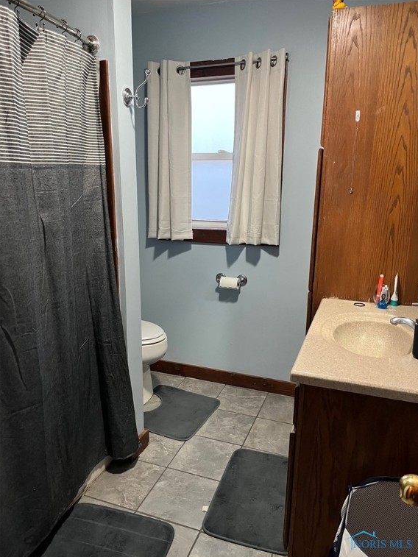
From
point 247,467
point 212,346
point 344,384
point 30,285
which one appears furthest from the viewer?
point 212,346

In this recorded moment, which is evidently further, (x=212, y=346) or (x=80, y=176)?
(x=212, y=346)

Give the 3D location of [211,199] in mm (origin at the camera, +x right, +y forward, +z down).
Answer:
(17, 2775, -534)

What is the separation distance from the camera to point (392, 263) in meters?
1.67

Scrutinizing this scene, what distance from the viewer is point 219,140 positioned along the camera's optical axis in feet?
8.75

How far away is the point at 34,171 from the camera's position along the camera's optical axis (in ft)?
4.62

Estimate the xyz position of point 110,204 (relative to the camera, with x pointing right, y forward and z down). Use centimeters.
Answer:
(-44, 183, -33)

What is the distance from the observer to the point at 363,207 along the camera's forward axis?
1666 mm

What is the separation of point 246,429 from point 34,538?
126 centimetres

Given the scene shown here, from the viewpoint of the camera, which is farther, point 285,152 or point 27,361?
point 285,152

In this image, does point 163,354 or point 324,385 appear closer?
point 324,385

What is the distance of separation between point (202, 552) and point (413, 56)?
6.69 ft

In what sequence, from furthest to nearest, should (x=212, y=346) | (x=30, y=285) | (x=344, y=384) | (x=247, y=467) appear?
(x=212, y=346), (x=247, y=467), (x=30, y=285), (x=344, y=384)

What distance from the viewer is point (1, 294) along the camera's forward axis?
1.29m

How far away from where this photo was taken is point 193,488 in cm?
193

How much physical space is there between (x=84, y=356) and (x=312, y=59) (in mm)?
2007

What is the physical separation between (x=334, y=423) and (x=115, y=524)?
42.9 inches

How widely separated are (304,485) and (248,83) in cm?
210

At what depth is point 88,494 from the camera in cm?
187

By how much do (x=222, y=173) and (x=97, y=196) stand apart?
119cm

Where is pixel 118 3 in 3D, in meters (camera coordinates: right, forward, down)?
(-0.37, 1.68, -1.13)

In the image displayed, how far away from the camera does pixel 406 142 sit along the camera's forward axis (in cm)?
157

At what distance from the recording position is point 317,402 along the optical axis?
3.92 feet
